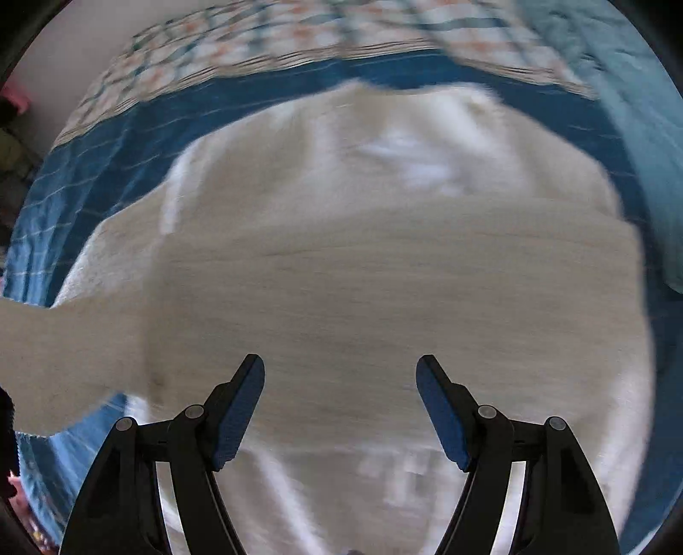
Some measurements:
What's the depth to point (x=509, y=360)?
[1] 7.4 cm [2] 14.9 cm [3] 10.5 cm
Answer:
2
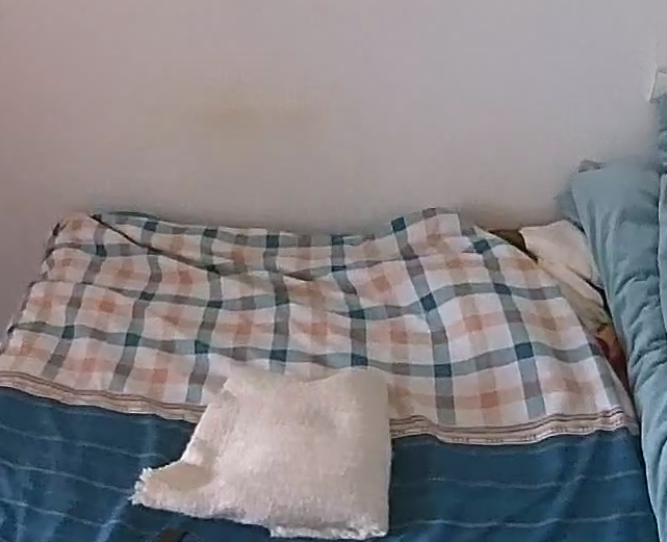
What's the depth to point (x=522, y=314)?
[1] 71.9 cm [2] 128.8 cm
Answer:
2
